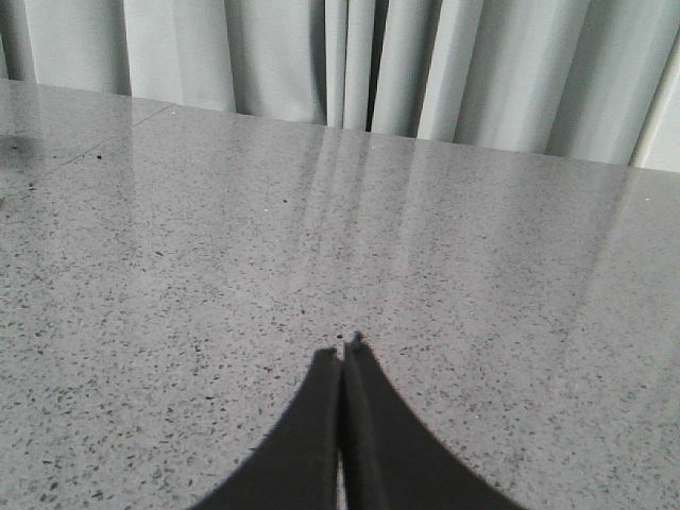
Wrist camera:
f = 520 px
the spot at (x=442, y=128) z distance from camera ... 65.3 cm
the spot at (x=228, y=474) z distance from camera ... 18.7 cm
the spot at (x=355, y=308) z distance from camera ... 29.0 cm
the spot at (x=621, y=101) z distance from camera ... 61.3 cm
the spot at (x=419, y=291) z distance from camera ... 31.4 cm
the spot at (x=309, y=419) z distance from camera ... 8.3 cm
